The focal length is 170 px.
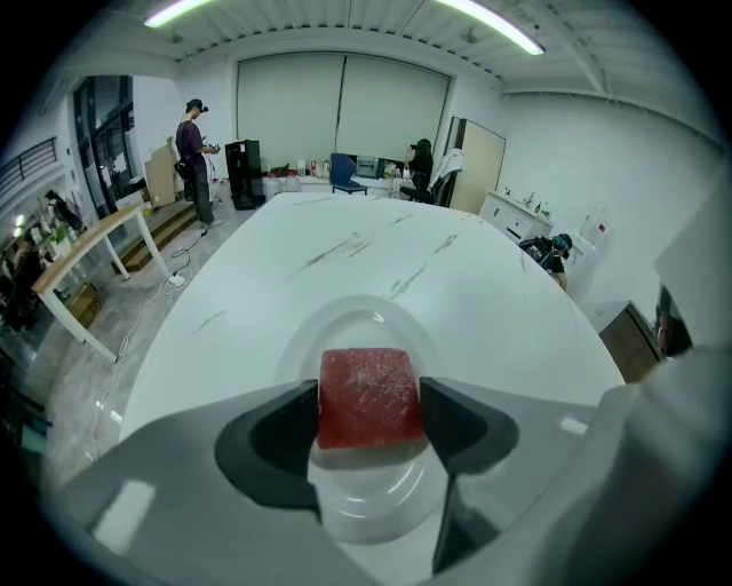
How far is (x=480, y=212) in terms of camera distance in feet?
7.705

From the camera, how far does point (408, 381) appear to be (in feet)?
0.292

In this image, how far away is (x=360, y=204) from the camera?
442 millimetres

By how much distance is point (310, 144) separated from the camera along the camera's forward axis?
2.376 m

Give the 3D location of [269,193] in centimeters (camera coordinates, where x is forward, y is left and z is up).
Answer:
(227.7, 152.9, 153.9)

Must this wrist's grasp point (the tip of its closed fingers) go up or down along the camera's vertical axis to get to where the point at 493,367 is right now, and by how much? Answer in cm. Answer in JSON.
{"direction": "down", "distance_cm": 2.3}

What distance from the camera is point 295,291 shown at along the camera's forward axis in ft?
0.623

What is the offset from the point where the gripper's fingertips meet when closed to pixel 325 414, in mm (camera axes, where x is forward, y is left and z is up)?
(-27, 31, -16)

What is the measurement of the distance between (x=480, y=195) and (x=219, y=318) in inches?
141.68

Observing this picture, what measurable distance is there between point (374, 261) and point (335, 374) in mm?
185

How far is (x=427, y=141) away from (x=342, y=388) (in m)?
3.069

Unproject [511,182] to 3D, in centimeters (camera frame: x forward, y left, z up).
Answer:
(204.8, -237.8, 180.5)

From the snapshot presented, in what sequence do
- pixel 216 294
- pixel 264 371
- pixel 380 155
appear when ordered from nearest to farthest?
pixel 264 371 → pixel 216 294 → pixel 380 155

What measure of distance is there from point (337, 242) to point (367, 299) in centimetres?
13.6

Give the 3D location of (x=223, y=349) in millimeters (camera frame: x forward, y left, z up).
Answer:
(127, 132, -53)

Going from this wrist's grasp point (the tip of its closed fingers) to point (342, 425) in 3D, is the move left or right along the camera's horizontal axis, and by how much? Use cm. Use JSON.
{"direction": "left", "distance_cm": 2.2}

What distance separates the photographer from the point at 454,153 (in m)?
1.877

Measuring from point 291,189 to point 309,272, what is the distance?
2872mm

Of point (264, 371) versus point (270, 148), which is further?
point (270, 148)

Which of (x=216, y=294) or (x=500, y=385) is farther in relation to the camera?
(x=216, y=294)

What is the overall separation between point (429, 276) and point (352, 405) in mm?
201

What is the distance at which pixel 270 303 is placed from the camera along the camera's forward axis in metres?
0.172

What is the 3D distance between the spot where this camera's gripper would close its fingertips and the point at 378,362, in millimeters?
22

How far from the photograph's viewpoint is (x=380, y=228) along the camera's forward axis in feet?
1.104

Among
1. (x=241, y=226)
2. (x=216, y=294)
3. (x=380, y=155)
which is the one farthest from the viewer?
(x=380, y=155)

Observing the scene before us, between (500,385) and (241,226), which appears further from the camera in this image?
(241,226)

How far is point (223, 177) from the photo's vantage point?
81.60 inches
